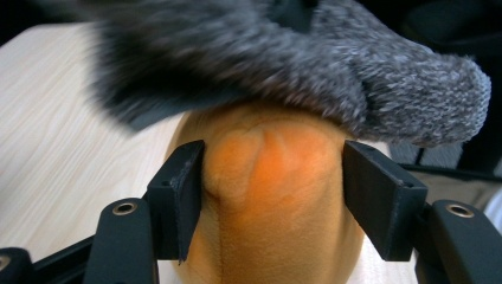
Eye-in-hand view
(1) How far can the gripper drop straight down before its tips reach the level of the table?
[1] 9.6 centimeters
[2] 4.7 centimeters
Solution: 1
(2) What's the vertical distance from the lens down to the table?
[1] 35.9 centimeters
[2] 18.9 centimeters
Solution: 2
